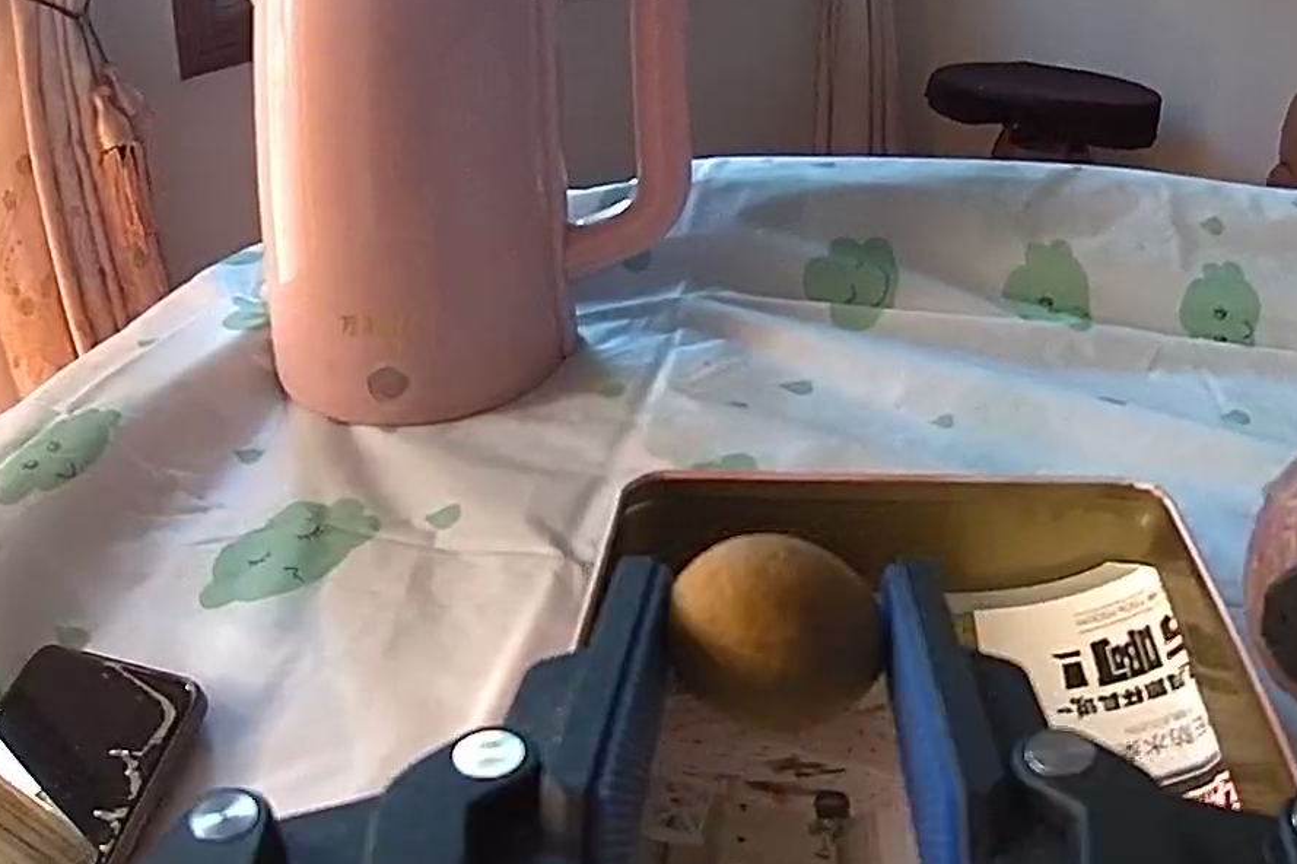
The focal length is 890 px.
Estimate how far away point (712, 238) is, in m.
0.431
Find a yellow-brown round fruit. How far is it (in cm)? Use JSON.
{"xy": [771, 622], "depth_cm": 10.3}
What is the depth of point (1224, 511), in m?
0.287
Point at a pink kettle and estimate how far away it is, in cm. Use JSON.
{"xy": [422, 247], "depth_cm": 32.0}
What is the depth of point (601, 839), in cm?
7.1
